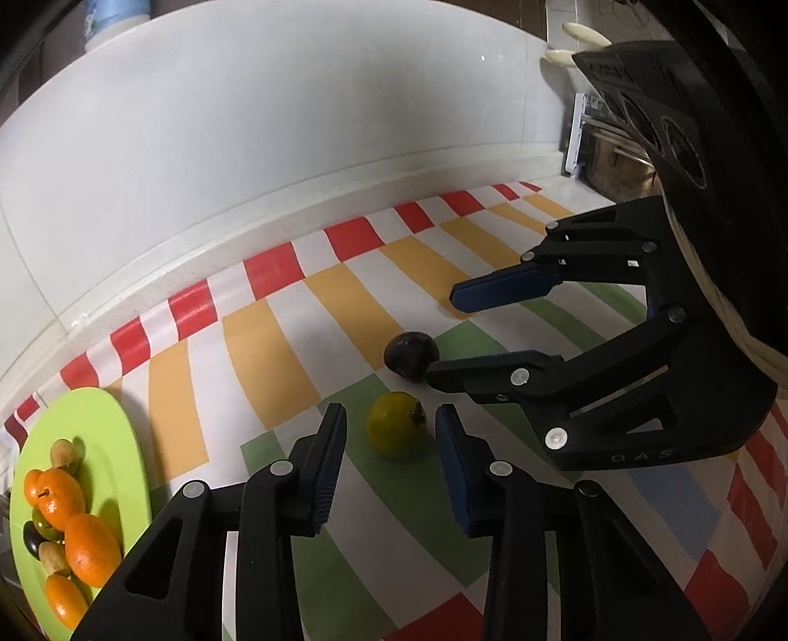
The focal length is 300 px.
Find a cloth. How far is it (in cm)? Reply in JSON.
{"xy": [296, 345], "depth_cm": 17.9}
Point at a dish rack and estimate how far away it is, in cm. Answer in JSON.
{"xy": [606, 148], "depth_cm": 31.1}
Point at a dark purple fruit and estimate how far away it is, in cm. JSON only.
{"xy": [410, 355], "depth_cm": 14.5}
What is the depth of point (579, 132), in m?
0.342
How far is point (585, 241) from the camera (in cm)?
11.3
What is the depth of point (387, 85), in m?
0.204
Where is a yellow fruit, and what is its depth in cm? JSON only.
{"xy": [397, 430], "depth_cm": 11.7}
